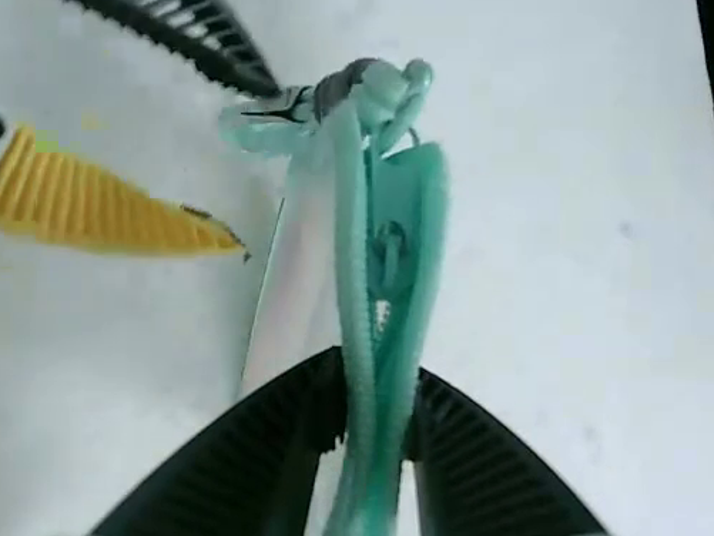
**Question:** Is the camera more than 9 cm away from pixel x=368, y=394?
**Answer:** yes

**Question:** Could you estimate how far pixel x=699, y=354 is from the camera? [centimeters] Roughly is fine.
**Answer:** 46 cm

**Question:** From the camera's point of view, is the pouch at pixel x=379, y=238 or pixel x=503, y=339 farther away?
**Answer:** pixel x=503, y=339

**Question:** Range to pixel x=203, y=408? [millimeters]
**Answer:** 316 mm

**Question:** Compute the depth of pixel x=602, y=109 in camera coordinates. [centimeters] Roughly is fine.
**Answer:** 42 cm

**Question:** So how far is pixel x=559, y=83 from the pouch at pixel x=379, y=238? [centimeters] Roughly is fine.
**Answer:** 32 cm

